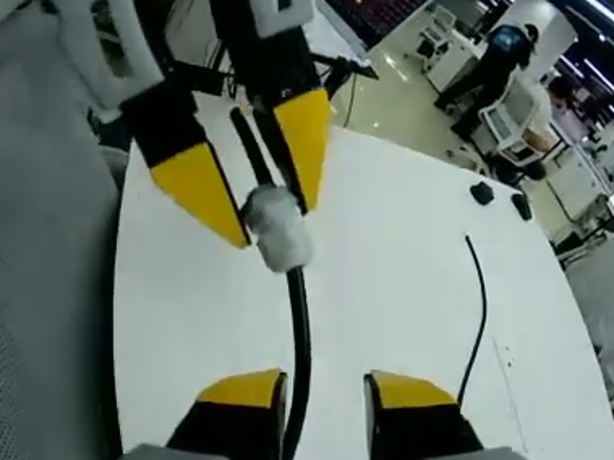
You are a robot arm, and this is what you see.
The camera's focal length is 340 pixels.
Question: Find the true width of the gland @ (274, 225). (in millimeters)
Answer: around 19 mm

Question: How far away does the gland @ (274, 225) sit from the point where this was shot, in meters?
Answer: around 0.113 m

